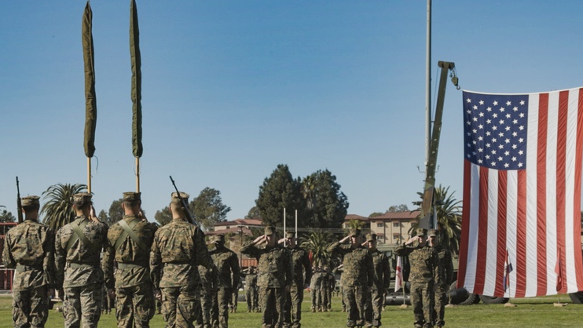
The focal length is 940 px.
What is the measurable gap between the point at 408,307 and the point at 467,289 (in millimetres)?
13039

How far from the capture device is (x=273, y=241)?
718 inches

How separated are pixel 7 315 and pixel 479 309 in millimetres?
17360

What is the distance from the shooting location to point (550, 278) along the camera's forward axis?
74.9ft

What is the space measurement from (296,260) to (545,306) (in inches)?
675

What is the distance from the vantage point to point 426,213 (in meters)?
23.9

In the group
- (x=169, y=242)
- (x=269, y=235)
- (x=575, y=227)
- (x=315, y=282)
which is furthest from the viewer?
(x=315, y=282)

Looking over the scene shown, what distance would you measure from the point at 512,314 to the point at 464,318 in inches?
121

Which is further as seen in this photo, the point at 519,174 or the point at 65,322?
the point at 519,174

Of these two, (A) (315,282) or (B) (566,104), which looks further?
(A) (315,282)

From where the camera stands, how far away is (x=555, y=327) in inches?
841

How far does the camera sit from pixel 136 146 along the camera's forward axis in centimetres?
1659

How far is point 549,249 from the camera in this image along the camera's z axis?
22.9 m

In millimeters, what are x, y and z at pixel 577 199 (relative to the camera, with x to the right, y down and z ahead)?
(7037, 876, 22773)

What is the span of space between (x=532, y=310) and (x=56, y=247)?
23.2 metres

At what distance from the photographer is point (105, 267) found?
39.1ft

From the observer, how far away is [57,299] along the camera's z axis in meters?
12.9

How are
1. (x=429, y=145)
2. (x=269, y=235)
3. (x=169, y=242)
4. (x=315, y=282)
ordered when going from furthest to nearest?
(x=315, y=282) → (x=429, y=145) → (x=269, y=235) → (x=169, y=242)

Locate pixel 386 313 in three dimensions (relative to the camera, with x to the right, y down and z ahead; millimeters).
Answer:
(3142, 4929, 30659)

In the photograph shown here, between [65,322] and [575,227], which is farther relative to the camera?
[575,227]

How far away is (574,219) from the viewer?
74.5ft

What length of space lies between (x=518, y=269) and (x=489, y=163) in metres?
2.74

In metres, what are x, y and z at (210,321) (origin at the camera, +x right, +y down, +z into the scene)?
(-1.72, 3.36, 19.99)
